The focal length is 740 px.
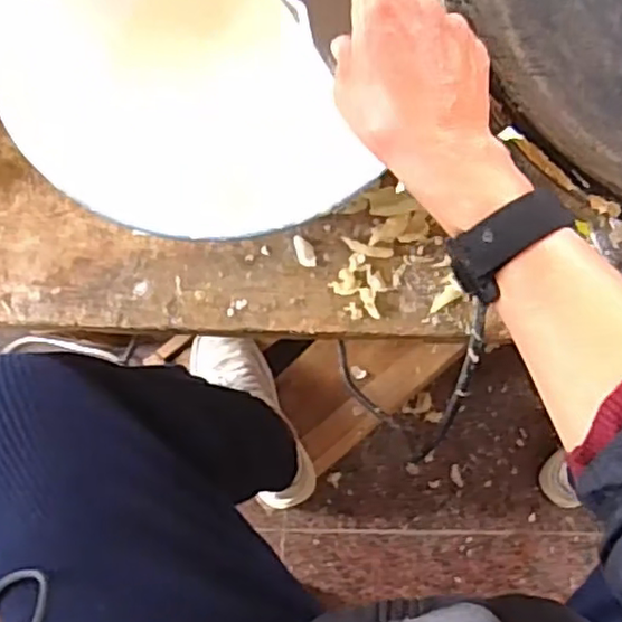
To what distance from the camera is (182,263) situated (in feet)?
1.936

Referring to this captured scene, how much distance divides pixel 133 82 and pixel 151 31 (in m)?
0.042

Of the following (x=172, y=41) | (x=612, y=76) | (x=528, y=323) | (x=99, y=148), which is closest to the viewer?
(x=528, y=323)

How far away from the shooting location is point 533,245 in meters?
0.325

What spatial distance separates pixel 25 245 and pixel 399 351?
0.462 meters

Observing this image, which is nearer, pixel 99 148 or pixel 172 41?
pixel 99 148

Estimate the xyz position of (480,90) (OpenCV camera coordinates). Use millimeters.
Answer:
(88, -113, 373)

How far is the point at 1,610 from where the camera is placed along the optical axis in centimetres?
48.1

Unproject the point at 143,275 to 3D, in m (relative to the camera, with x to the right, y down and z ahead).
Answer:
(-0.120, -0.026, 0.591)

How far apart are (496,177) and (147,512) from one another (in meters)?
0.306

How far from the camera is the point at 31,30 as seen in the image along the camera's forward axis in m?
0.540

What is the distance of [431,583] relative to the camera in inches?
38.91

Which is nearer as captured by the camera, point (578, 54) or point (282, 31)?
point (578, 54)

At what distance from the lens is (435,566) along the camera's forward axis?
38.90 inches

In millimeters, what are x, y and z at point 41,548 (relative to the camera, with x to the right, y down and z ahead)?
(-152, 139, 467)

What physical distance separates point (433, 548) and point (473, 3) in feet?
2.472

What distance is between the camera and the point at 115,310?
591 mm

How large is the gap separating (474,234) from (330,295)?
0.248 m

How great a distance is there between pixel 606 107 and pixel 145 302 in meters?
0.359

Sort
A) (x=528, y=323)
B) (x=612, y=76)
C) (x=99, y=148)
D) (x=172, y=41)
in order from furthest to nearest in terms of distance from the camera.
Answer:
(x=172, y=41)
(x=99, y=148)
(x=612, y=76)
(x=528, y=323)

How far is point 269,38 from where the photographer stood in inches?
23.70

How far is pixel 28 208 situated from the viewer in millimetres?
614

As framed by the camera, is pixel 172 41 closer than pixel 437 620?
No
